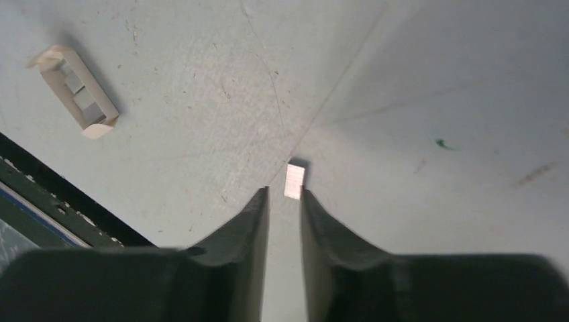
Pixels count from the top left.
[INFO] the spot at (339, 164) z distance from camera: 18.4 cm
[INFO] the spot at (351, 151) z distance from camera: 17.8 cm
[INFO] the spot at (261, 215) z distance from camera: 10.6 cm
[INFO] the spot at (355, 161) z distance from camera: 17.9 cm
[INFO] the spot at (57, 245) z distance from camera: 35.1 cm
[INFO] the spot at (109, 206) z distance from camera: 28.9 cm
